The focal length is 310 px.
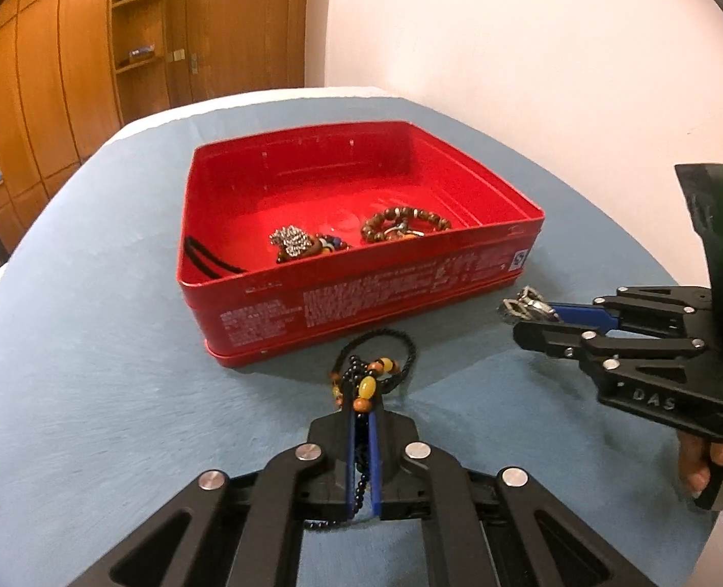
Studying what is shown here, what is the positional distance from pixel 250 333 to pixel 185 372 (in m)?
0.056

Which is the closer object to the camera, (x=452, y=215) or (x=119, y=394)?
(x=119, y=394)

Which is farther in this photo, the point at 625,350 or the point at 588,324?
the point at 588,324

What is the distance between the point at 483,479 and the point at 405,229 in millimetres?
233

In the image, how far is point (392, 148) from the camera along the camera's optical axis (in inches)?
13.96

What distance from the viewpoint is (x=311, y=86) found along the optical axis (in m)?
2.004

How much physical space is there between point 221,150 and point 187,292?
0.221 meters

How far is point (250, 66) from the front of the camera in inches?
72.69

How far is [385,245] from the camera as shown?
0.157 metres

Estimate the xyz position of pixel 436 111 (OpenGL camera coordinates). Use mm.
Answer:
(217, 535, -787)

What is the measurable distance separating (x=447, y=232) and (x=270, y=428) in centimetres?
14.3

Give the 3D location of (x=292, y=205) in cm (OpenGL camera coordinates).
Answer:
(-7.1, 9.0, -30.8)

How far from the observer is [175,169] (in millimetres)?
387

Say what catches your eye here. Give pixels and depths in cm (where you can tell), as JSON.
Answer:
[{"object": "red box", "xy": [360, 300], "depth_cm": 17.7}, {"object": "black bead necklace", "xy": [378, 366]}, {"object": "blue table", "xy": [106, 396], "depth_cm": 14.5}]

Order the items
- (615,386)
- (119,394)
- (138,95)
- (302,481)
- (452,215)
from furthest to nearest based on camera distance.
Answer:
(138,95), (452,215), (119,394), (615,386), (302,481)

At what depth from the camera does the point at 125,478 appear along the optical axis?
4.43 inches

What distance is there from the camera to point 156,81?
4.619 feet

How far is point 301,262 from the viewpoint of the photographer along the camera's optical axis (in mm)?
143
